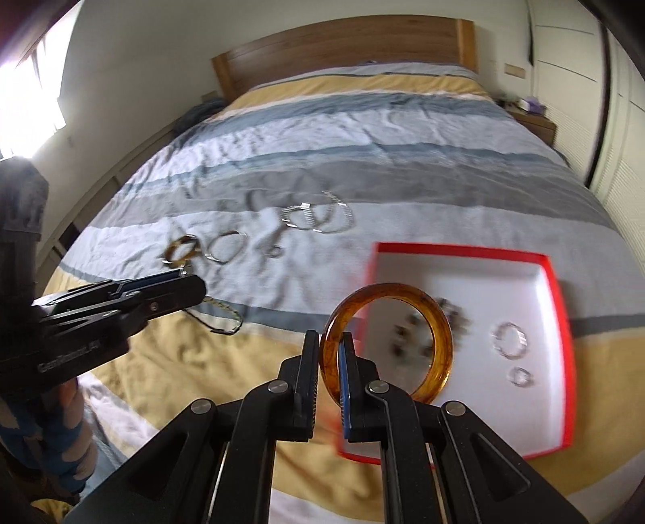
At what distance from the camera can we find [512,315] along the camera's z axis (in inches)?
8.22

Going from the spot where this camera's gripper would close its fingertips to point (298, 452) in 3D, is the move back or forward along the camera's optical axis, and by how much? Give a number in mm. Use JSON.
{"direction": "forward", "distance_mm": 47}

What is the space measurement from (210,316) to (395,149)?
1.557 feet

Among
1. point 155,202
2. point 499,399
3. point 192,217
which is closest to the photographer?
point 499,399

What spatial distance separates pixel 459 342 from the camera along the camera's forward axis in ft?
0.689

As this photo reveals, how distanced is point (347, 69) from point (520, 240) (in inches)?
54.22

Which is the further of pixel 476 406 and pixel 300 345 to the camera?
pixel 300 345

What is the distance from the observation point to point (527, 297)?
214 mm

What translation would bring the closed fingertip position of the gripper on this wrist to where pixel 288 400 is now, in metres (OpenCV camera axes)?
(-0.014, 0.006, -0.053)

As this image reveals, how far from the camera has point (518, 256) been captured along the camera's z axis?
212mm

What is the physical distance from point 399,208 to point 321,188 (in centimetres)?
14.9

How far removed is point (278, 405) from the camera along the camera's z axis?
72mm

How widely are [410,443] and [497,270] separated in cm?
25.1

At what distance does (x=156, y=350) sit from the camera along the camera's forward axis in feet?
0.847

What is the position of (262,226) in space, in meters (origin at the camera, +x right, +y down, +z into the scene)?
(-0.104, -0.077, 0.380)

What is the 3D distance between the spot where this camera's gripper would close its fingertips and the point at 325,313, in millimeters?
131

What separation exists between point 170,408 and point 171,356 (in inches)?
2.70

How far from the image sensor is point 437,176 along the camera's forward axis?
0.377 metres

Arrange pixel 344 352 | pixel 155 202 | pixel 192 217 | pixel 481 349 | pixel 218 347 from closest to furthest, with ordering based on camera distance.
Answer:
pixel 344 352, pixel 481 349, pixel 218 347, pixel 192 217, pixel 155 202

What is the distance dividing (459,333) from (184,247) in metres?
0.437

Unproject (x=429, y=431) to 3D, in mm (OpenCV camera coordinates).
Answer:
(32, 49, 62)

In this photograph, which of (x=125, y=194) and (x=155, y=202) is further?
(x=125, y=194)

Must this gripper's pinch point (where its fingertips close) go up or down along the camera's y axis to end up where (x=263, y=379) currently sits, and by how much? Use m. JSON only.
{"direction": "down", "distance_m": 0.067}

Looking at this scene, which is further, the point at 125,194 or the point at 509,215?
the point at 125,194

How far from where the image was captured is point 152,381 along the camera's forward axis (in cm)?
22.9

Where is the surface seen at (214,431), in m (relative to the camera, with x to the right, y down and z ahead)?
(-0.035, 0.049, 0.060)

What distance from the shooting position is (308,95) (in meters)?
1.032
